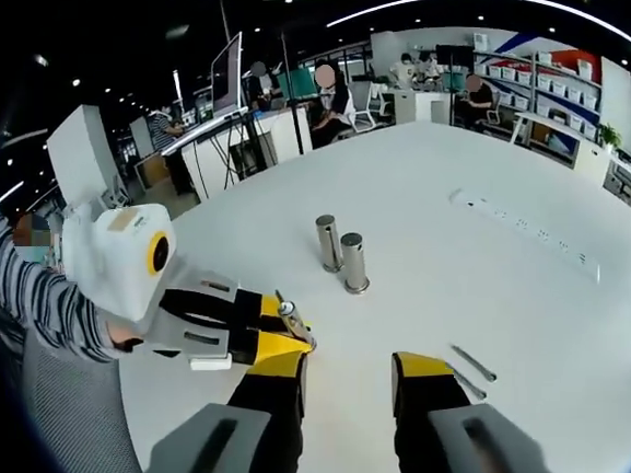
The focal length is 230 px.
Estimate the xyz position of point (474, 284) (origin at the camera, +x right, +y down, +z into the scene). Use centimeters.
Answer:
(16.8, 4.9, 20.1)

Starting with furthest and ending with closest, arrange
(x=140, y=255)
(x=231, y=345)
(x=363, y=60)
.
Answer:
1. (x=363, y=60)
2. (x=231, y=345)
3. (x=140, y=255)

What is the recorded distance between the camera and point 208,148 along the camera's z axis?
1.74 m

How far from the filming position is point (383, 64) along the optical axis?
13.377 ft

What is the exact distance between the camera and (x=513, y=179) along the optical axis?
0.36 metres

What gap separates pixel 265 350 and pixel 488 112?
4.34m

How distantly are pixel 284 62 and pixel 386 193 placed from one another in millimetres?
1655

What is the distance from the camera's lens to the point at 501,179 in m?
0.37

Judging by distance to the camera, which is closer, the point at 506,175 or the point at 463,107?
the point at 506,175

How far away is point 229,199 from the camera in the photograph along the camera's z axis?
0.49m

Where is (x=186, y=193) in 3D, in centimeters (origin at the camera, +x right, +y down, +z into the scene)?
(-201.2, -69.0, 315.4)

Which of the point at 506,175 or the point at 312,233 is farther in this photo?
the point at 506,175

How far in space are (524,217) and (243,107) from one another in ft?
2.24

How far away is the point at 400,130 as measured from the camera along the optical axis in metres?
0.74

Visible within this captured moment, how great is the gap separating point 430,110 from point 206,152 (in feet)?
10.21

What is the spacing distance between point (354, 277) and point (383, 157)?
15.94 inches

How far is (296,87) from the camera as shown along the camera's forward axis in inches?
59.99

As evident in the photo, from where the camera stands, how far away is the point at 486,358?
137 millimetres

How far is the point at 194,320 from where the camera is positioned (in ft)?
0.47

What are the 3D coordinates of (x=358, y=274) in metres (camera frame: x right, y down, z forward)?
(0.041, 0.036, 0.217)

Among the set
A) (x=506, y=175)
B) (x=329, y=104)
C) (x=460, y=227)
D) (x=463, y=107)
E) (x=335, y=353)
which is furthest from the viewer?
(x=463, y=107)

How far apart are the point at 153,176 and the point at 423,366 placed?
5.37 meters
